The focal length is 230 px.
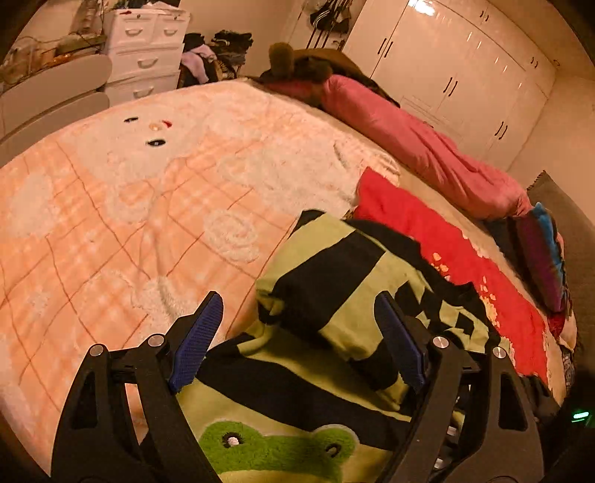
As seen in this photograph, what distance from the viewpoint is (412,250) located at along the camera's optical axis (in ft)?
1.008

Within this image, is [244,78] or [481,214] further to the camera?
[244,78]

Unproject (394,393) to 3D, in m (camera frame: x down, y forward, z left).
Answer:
(0.135, 0.151, -0.084)

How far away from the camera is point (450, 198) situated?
67.4cm

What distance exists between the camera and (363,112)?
2.369 ft

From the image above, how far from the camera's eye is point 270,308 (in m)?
0.163

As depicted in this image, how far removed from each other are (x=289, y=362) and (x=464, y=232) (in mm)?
643

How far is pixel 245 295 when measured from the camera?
20.3cm

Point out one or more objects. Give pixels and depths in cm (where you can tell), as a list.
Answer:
- red floral blanket (446, 252): 38.1 cm
- striped pillow (543, 252)
- pink duvet (416, 149): 66.1 cm
- fluffy peach blanket (131, 207): 21.1 cm

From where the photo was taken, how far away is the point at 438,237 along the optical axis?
40.4cm

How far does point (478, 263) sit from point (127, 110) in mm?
879

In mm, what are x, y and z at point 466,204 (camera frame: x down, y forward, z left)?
(-116, 654, -609)

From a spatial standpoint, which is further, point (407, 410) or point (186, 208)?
point (186, 208)

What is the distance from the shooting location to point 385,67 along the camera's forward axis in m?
1.796

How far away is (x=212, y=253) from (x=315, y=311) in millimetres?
124

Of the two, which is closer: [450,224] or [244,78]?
[450,224]

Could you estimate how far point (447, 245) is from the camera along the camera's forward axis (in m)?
0.398

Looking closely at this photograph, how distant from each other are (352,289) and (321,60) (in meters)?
0.906
